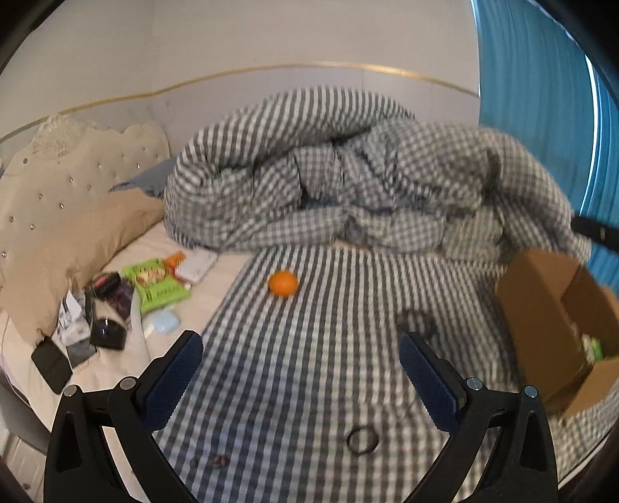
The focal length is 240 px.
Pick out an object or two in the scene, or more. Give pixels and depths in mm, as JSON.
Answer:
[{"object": "orange", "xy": [283, 283], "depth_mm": 438}]

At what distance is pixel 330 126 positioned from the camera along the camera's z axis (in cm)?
45.0

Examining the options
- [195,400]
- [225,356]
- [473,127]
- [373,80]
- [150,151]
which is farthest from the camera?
[150,151]

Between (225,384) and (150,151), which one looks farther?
(150,151)

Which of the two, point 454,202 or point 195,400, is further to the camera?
point 454,202

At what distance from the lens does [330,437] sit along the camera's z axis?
0.232 m

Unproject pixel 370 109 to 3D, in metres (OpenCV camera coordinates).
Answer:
(0.169, -0.376, 0.470)

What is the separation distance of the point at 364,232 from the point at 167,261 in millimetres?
481

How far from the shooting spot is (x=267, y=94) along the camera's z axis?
1084 millimetres

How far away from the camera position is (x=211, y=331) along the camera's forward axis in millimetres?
356

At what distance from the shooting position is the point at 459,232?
0.497 metres

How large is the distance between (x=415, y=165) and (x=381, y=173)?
80 mm

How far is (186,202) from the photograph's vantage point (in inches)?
15.98

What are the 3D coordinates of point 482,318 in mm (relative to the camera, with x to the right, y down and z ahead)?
(367, 108, 369)

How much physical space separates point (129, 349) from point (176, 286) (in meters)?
0.159

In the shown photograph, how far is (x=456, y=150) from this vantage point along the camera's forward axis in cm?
38.0

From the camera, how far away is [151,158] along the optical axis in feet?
3.780

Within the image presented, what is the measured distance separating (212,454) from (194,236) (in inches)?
17.09
